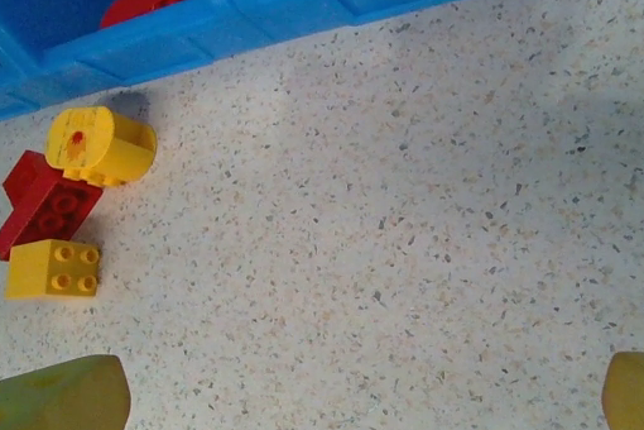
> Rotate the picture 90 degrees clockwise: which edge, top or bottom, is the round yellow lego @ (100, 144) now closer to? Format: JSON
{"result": "top"}
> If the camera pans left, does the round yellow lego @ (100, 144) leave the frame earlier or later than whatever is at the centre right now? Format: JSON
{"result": "later"}
